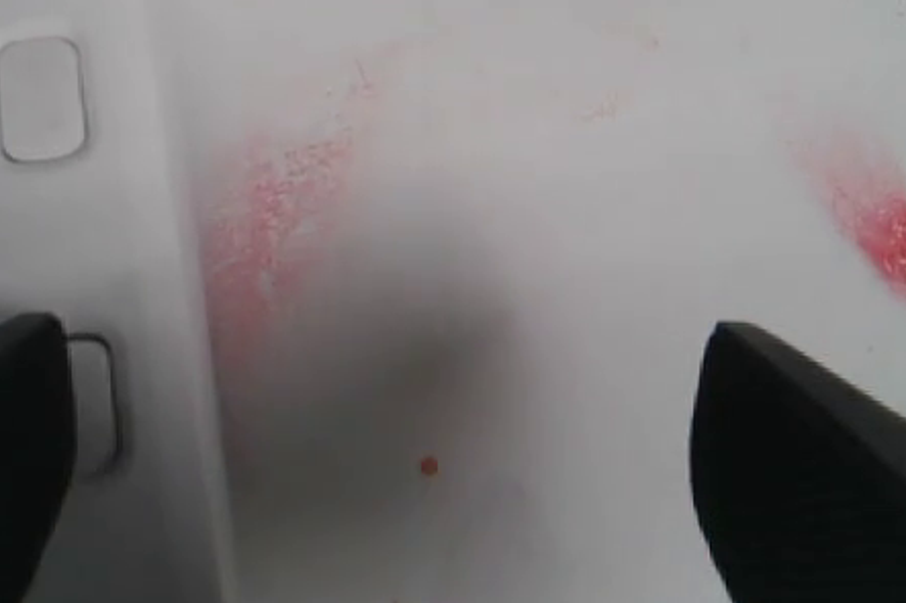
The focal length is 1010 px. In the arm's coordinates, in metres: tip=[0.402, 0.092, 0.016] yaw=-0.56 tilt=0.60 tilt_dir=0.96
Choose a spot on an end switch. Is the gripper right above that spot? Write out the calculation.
End switch: at (97, 403)
Going straight down, the gripper lands at: (369, 436)
Offset right in the picture ~ -0.034 m
Offset up in the picture ~ 0.003 m
Picture right, in the arm's axes = (cos(yaw), sin(yaw)) = (cos(-0.56), sin(-0.56)) = (0.847, -0.531)
Picture up, in the arm's axes = (-sin(yaw), cos(yaw)) = (0.531, 0.847)
Move = offset right * picture right + offset up * picture up = -0.034 * (0.847, -0.531) + 0.003 * (0.531, 0.847) = (-0.027, 0.021) m
Target = tip + move = (0.402, 0.092) + (-0.027, 0.021) = (0.375, 0.113) m
Length of the move = sqrt((-0.027)**2 + 0.021**2) = 0.034 m
Lined up (within 0.02 m)? 0.034 >= 0.02, so no
